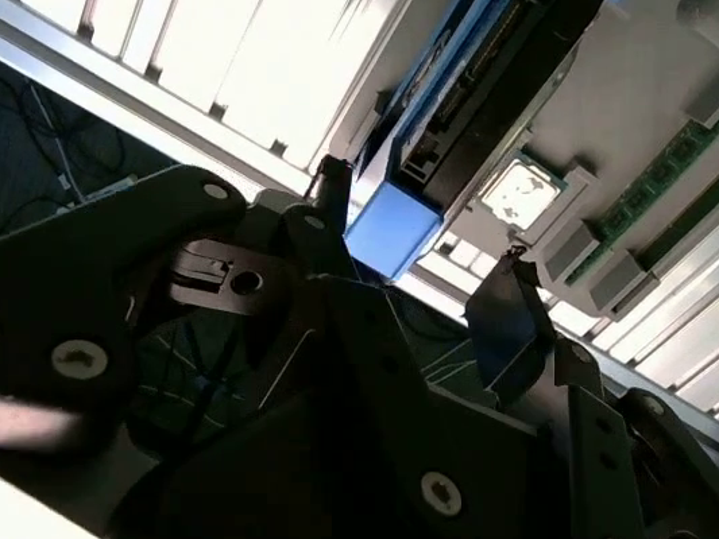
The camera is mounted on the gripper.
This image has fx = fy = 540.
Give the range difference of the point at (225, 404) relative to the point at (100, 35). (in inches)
46.9 in.
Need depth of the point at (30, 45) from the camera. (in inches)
11.7 in.
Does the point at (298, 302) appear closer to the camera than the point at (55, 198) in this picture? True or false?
True.
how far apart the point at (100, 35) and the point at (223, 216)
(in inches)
9.9 in.
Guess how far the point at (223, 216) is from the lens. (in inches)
3.9 in.
